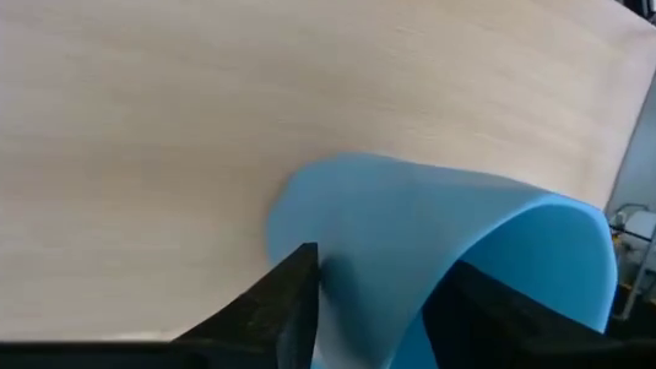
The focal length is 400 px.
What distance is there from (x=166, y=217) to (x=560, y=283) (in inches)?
5.50

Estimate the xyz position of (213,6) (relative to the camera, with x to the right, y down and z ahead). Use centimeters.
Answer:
(-3.8, -6.0, 13.4)

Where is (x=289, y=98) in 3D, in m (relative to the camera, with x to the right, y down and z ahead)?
(-0.015, -0.033, 0.155)

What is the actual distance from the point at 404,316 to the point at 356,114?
0.334 ft

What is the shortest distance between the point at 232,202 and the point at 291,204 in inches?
0.90

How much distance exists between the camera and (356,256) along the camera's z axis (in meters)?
0.110

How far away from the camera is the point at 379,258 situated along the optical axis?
10.4 centimetres

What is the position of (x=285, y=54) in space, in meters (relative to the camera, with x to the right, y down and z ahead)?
(-0.016, -0.049, 0.149)

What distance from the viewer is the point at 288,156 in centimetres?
16.1

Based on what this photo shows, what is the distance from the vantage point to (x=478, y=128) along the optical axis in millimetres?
208

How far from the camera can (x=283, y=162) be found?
16.1cm

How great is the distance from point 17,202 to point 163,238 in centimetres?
4.5

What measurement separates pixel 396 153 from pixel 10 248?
0.492ft

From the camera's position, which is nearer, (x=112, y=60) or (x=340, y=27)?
(x=112, y=60)

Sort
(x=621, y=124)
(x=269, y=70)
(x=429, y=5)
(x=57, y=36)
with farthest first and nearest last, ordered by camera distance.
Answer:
(x=621, y=124), (x=429, y=5), (x=269, y=70), (x=57, y=36)

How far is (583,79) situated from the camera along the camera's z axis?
0.239 meters

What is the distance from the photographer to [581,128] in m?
0.253

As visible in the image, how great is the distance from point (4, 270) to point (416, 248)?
12.7cm

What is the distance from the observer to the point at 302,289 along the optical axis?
7.7cm

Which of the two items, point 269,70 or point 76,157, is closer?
point 76,157

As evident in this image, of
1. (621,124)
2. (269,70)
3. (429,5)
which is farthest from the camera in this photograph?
(621,124)

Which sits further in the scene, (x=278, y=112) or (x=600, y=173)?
(x=600, y=173)

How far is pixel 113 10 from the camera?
4.75 inches
